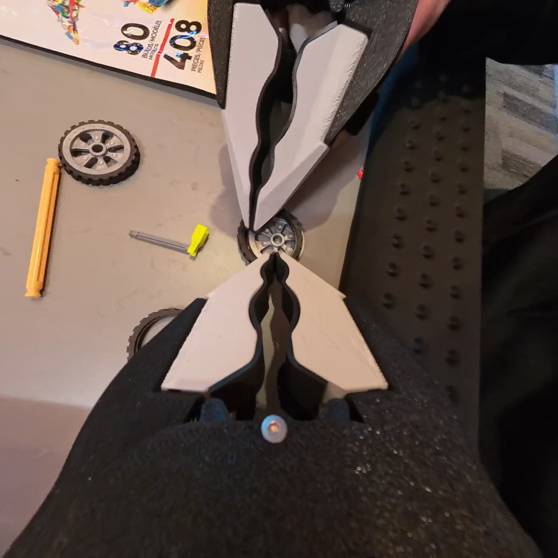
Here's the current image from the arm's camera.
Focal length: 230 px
Pixel <87, 21> sits 6.8 inches from the camera.
Pixel <487, 134> has a depth from the camera of 57.0 inches.
Pixel <477, 165> sits 7.5 inches from the camera.
The estimated depth of pixel <386, 37> from the camera is 3.7 inches.
The distance from the camera to pixel <451, 186> comes out to 7.1 inches.
Relative to the camera, pixel <126, 249> sits at a depth of 5.7 inches.
The distance from the camera to pixel <152, 138> is 6.6 inches.
